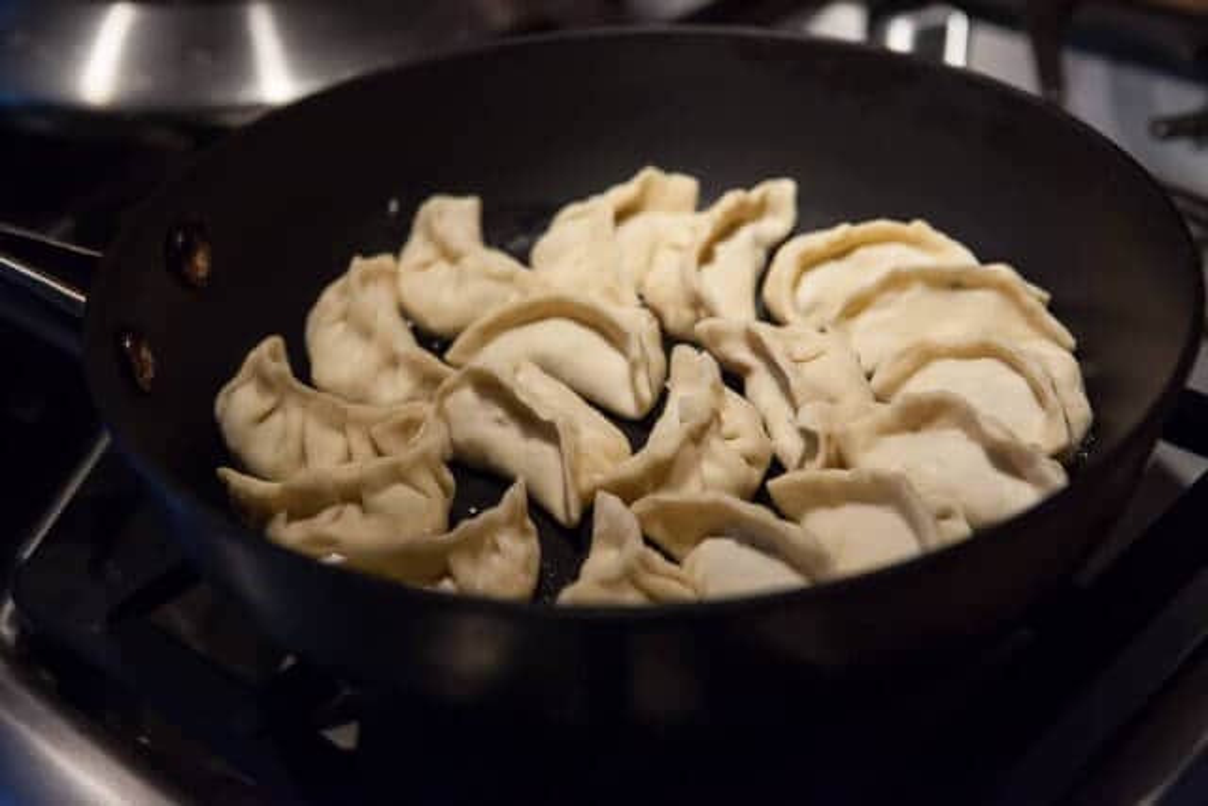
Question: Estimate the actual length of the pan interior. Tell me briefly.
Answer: About 319 mm.

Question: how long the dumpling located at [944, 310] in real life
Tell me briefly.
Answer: It comes to about 66 mm.

